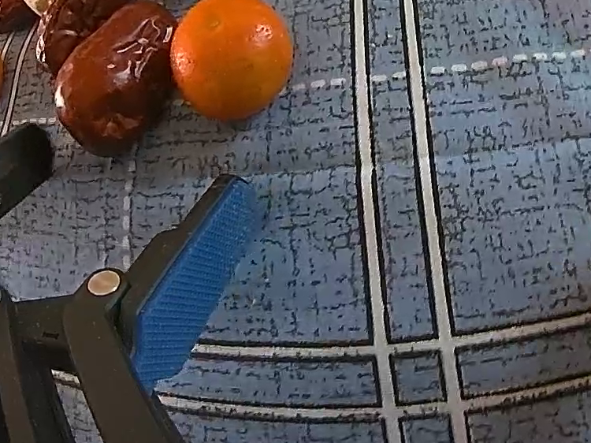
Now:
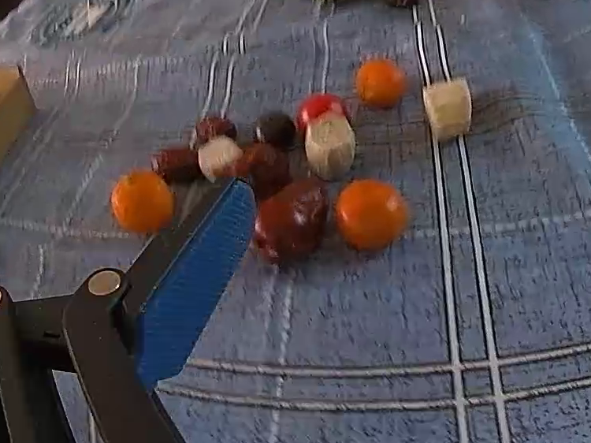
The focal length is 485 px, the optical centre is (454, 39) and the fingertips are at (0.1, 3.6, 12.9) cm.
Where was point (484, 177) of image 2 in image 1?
out of view
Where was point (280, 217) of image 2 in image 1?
[88, 77]
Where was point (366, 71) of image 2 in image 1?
out of view
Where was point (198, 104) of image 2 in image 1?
out of view
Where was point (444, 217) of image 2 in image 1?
[363, 48]
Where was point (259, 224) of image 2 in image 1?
[61, 94]
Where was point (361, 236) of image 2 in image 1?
[214, 99]
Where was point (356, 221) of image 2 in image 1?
[204, 73]
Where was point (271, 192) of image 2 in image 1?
[85, 34]
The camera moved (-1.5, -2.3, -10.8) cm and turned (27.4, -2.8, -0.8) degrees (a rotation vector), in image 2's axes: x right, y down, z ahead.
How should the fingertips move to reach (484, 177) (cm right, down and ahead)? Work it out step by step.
Same point in image 1: out of view, so can't triangulate
Estimated depth ≈ 25.0 cm
Right of the camera ≈ 1.6 cm
Down from the camera ≈ 7.3 cm
From the fingertips = (right, down, depth) − fingertips = (1.6, 7.3, 25.0) − (0.1, 3.6, 12.9) = (1.5, 3.7, 12.1) cm
Between the fingers? no
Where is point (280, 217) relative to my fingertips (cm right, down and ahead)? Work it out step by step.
Same point in image 1: (88, 77)
Lens distortion: too large to triangulate
Estimated depth ≈ 19.8 cm
Right of the camera ≈ -7.8 cm
Down from the camera ≈ 8.0 cm
From the fingertips = (right, down, depth) − fingertips = (-7.8, 8.0, 19.8) − (0.1, 3.6, 12.9) = (-7.9, 4.4, 6.9) cm
Between the fingers? no
